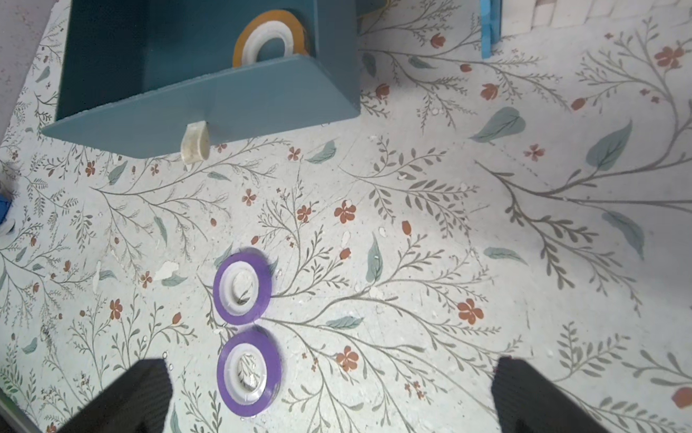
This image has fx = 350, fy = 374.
Q1. Tell me the distance from the viewpoint to the spot at pixel (253, 227).
Options: 305 mm | 441 mm
A1. 305 mm

Q2. Tell me how far it is between the spot at pixel (179, 35) and the spot at pixel (52, 80).
Options: 746 mm | 360 mm
A2. 360 mm

Q3. Give me the range from the camera to the spot at pixel (276, 89).
Options: 60 mm | 83 mm | 164 mm | 117 mm
A3. 164 mm

Q4. distance from camera to the spot at pixel (52, 80)?
Options: 470 mm | 307 mm
A4. 470 mm

Q5. If you stretched a string from the spot at pixel (253, 227) straight to the spot at pixel (575, 161), how long would it be?
Options: 72 mm | 240 mm | 131 mm | 437 mm
A5. 240 mm

Q6. In this picture, how far from the camera is the spot at pixel (575, 161)?
Options: 342 mm | 222 mm
A6. 222 mm

